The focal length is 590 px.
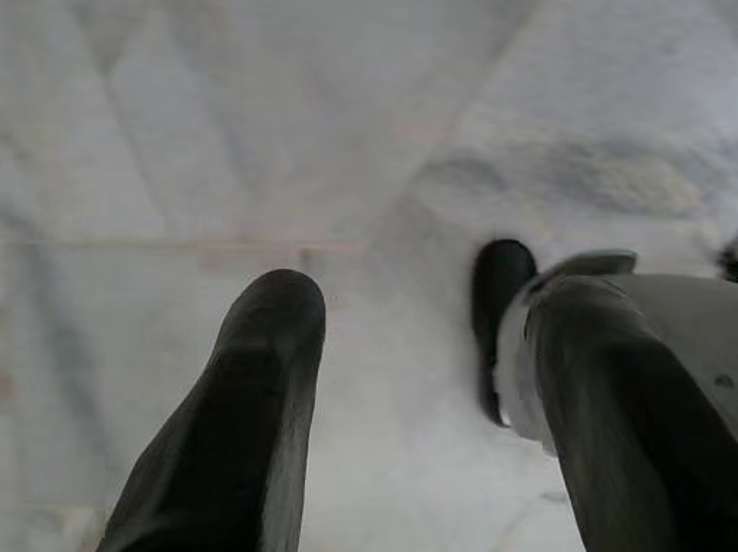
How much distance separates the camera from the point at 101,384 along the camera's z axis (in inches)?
26.34

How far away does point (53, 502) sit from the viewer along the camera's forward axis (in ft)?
2.318

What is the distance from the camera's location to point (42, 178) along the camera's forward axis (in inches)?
25.41

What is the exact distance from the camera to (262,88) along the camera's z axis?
61.2 centimetres

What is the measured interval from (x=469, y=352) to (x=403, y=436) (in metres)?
0.119

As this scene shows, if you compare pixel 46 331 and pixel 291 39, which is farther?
pixel 46 331

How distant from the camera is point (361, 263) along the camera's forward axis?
0.626 meters

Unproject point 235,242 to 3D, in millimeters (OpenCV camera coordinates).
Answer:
(-145, -36, 635)

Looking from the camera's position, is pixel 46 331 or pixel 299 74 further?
pixel 46 331

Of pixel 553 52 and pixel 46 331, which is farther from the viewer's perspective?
pixel 46 331

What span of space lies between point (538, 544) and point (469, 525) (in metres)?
0.081

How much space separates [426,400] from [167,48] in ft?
1.522

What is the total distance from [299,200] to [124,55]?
240 millimetres

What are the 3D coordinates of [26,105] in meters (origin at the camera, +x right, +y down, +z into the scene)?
(-0.369, -0.184, 0.638)

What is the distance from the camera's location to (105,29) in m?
0.622

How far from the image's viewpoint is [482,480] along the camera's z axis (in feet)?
2.114

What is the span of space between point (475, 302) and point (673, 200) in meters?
0.228

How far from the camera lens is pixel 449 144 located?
1.976 ft

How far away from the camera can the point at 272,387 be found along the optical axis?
67mm

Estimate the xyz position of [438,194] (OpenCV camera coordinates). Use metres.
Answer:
(0.071, -0.084, 0.610)

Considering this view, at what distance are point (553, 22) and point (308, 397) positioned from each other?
58.7cm
